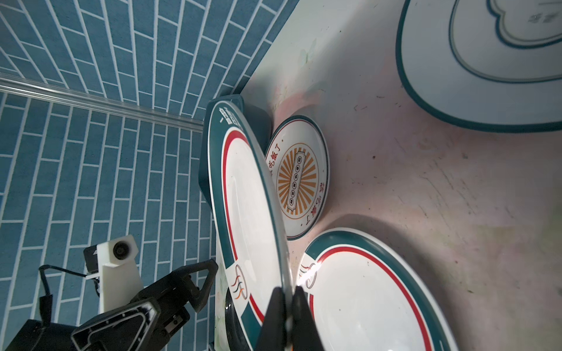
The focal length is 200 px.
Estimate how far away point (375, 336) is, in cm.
19.8
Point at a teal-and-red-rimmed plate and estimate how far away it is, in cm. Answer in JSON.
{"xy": [375, 309], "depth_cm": 19.9}
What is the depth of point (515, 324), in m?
0.123
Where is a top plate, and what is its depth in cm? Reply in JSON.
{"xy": [297, 158], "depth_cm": 31.9}
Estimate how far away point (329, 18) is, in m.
0.286
